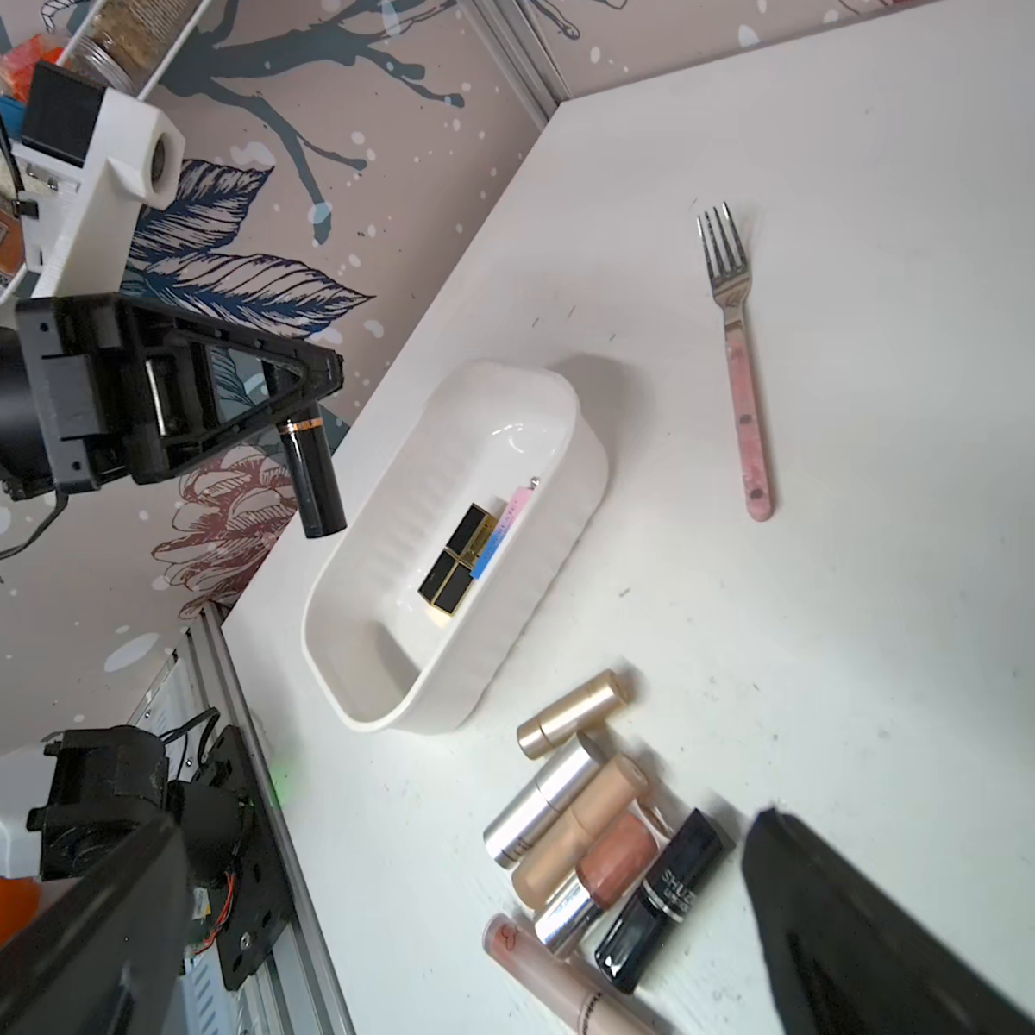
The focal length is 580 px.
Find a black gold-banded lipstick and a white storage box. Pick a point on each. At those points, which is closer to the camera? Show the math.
Black gold-banded lipstick: at (315, 484), depth ≈ 25.6 cm
White storage box: at (540, 581), depth ≈ 36.5 cm
Depths: 25.6 < 36.5
Closer: black gold-banded lipstick
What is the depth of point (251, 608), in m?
0.64
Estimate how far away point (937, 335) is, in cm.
28.9
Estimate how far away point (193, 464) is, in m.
0.23
